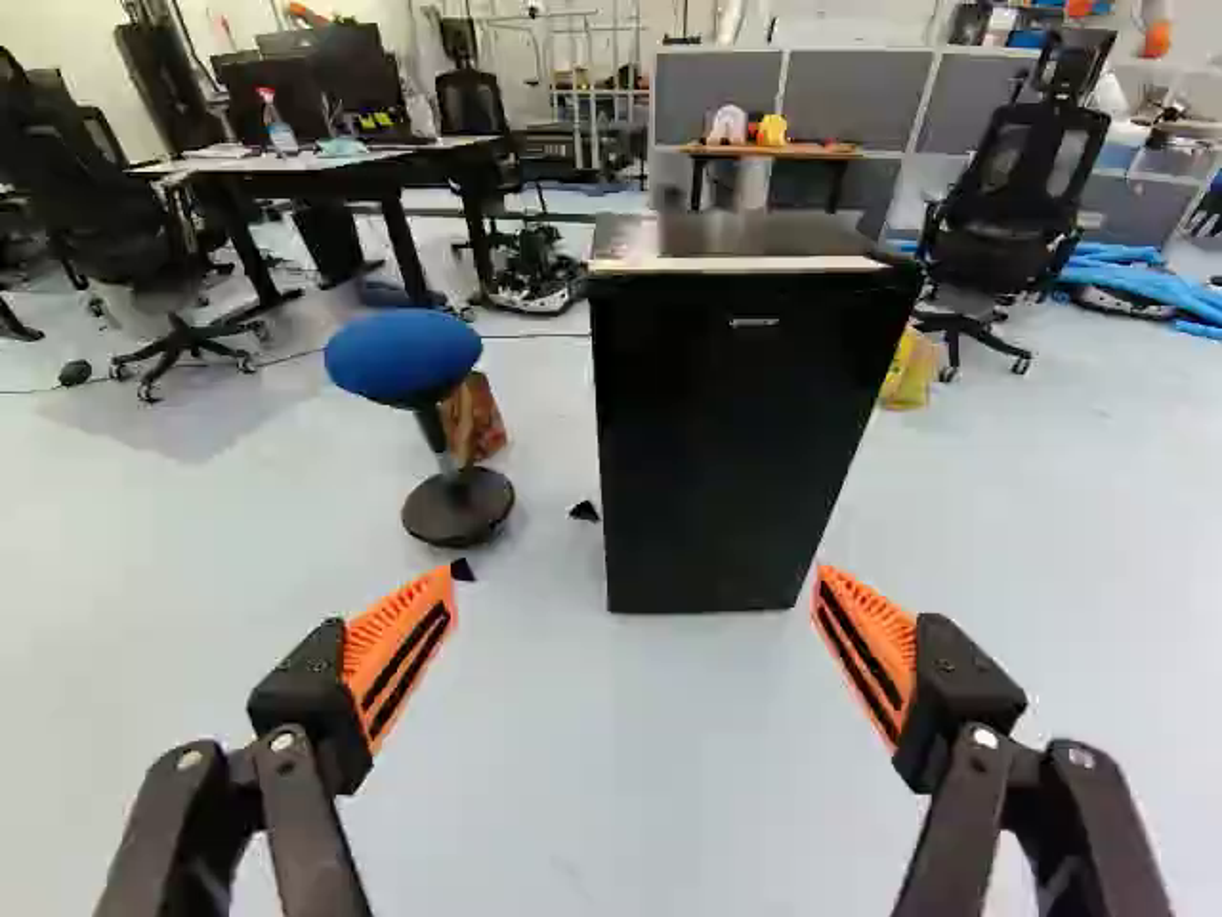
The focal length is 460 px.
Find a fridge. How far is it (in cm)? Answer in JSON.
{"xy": [737, 430], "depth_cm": 77.0}
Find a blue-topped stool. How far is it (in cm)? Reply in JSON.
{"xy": [403, 358], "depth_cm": 92.4}
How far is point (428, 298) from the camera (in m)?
2.345
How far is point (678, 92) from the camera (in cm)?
295.3
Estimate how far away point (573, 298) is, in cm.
266.9
